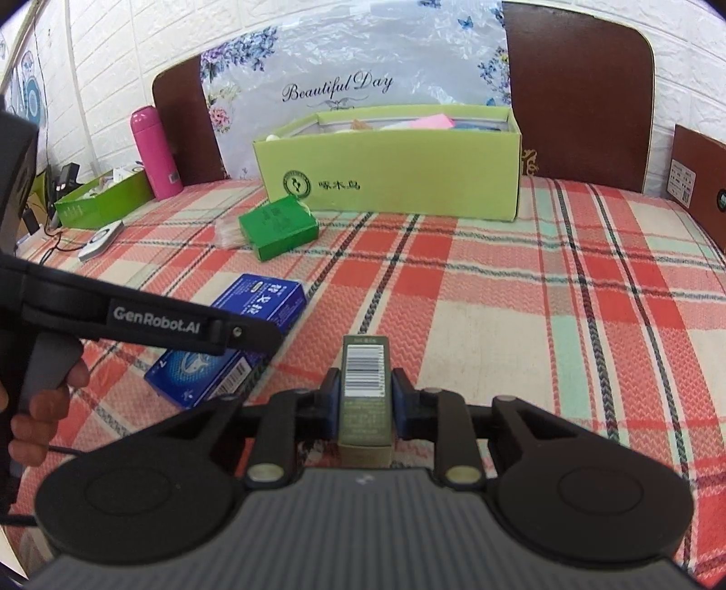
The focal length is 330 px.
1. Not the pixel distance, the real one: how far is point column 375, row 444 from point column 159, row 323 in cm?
About 8.5 centimeters apart.
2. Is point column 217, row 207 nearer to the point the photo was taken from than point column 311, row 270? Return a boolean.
False
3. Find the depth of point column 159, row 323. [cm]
Its depth is about 10.3 centimeters.
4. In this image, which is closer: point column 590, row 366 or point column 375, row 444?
Point column 375, row 444 is nearer the lens.
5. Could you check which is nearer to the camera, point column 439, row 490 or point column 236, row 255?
point column 439, row 490
